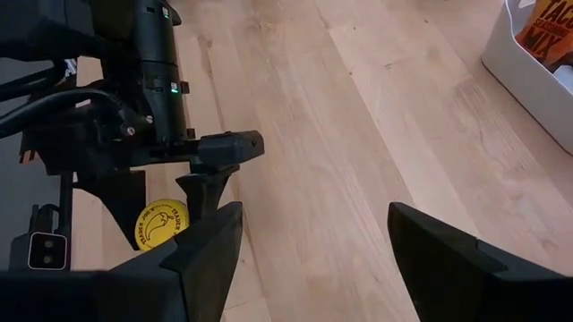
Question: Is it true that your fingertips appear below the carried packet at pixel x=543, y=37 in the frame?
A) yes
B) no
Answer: A

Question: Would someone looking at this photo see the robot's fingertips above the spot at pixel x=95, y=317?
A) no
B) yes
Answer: B

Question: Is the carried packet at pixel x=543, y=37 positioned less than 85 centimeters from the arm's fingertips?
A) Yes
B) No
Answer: A

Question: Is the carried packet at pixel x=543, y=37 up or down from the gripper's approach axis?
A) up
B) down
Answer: A

